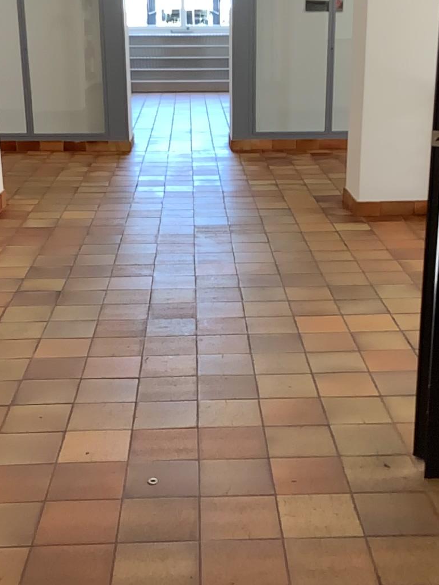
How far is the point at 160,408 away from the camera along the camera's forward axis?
365cm

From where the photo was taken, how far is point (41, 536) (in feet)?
9.16

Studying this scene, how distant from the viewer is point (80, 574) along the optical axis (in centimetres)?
261

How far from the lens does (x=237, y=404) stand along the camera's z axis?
3.69 m

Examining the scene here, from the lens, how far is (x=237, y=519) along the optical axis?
2.88 meters

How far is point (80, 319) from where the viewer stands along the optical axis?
4606 mm

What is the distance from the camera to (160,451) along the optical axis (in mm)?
3314

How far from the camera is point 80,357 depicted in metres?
4.15
